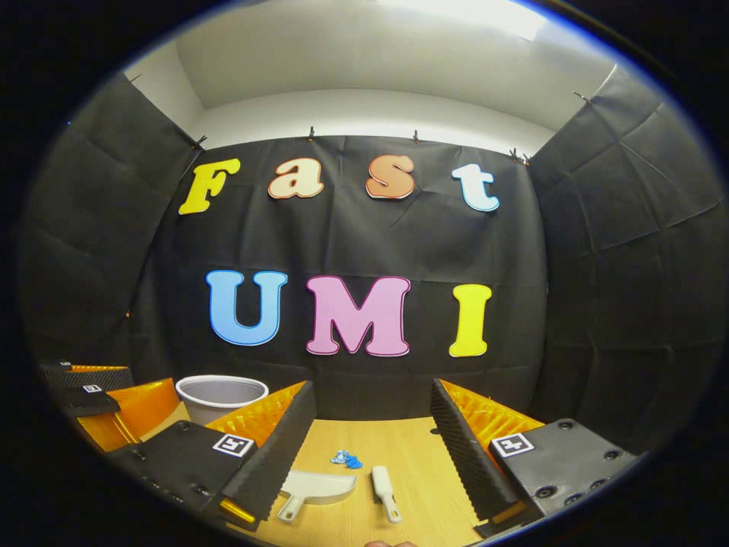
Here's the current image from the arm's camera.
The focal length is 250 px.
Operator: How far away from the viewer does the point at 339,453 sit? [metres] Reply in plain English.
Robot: 0.483 meters from the camera.
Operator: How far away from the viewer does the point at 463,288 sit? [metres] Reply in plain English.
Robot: 0.813 meters from the camera.
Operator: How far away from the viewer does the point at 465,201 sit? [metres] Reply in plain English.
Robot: 0.893 meters from the camera.
